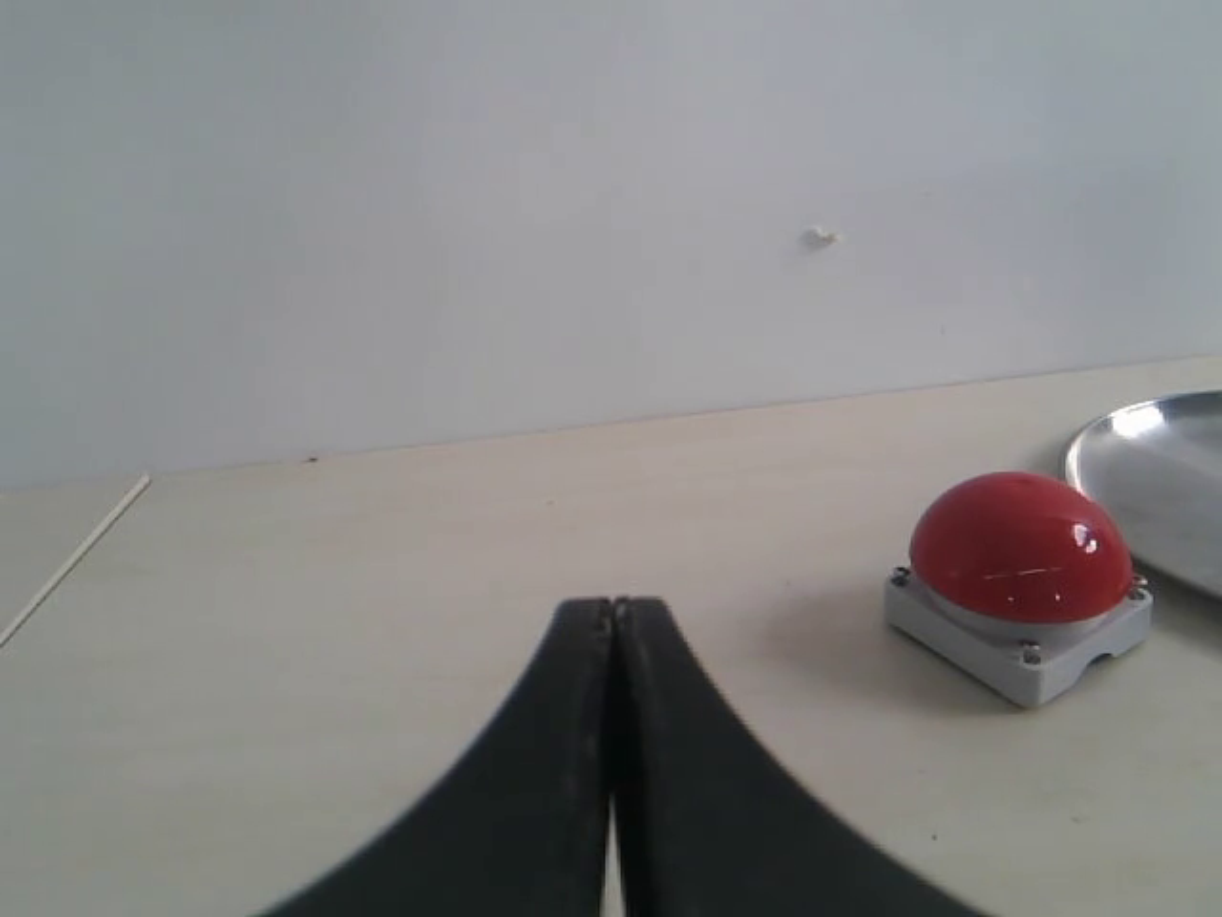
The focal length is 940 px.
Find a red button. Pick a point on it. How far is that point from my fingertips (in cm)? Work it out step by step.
Where the fingertips would meet: pixel (621, 667), depth ≈ 12.0 cm
Red button: pixel (1012, 545), depth ≈ 40.1 cm
Ahead = object depth - fingertip depth = 40.1 - 12.0 = 28.1 cm
Right of the fingertips ≈ 17.0 cm
Down from the fingertips ≈ 2.3 cm
Distance = sqrt(ahead^2 + right^2 + down^2) = sqrt(28.1^2 + 17.0^2 + 2.3^2) = 32.9 cm
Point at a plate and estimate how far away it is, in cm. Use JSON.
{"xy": [1148, 459], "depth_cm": 57.5}
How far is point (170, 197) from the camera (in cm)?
62.2
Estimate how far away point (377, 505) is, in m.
0.641
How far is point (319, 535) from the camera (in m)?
0.612
